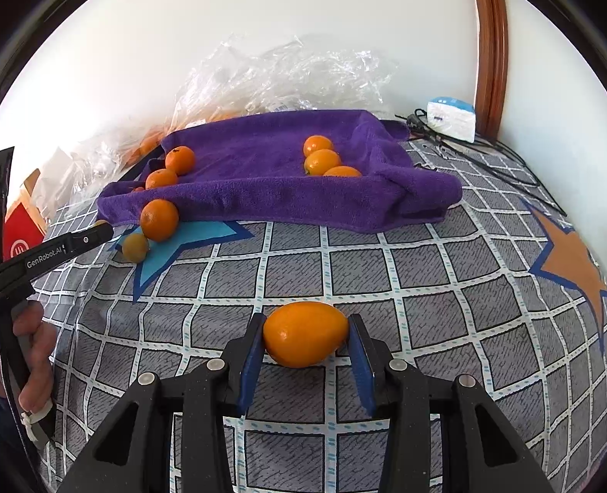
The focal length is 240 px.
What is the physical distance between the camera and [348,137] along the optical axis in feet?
0.973

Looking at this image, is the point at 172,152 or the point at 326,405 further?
the point at 172,152

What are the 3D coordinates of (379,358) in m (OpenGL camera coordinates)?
(0.028, -0.041, -0.077)

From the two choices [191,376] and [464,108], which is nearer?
[191,376]

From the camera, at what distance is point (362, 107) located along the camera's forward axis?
369 mm

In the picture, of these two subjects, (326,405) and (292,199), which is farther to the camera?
(292,199)

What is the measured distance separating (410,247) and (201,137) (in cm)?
35.3

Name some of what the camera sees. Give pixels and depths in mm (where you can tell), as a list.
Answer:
- towel (264, 178): 174 mm
- oval orange kumquat (305, 333): 95 mm
- red carton (21, 244)

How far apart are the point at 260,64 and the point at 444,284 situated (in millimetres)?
472

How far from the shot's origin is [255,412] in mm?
92

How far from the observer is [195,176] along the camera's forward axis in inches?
10.42

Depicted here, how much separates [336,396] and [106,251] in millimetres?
268

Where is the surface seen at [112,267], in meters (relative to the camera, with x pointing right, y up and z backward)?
(-0.188, -0.018, -0.177)

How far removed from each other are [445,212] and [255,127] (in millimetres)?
292

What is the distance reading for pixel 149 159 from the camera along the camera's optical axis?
0.300m

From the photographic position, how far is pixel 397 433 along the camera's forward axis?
4.3 centimetres

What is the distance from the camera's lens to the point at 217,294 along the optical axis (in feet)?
0.484

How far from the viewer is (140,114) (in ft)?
1.395
